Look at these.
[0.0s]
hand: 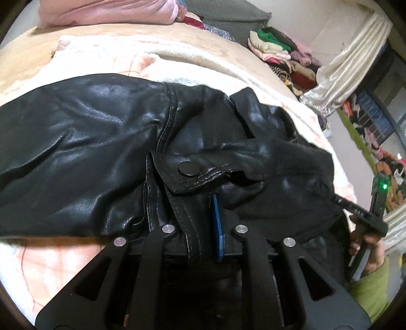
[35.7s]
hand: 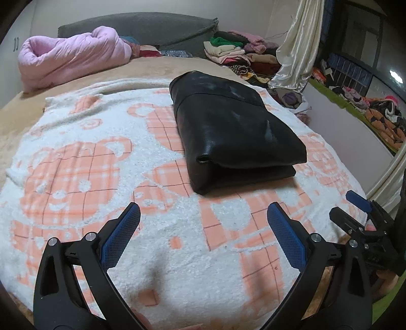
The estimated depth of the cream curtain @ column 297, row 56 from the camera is 49.9 inches.
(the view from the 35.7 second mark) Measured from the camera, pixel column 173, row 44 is 59.9 inches away.
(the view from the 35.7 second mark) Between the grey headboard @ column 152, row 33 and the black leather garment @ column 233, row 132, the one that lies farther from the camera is the grey headboard.
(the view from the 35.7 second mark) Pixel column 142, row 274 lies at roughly 5.1 inches from the camera.
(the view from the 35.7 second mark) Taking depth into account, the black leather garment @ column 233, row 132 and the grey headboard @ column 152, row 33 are 79.4 inches apart.
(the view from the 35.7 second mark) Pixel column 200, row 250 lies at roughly 6.5 inches from the camera.
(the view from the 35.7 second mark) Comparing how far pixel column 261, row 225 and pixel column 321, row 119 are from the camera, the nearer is pixel column 261, row 225.
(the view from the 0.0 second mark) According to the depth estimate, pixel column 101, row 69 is 6.8 inches from the camera.
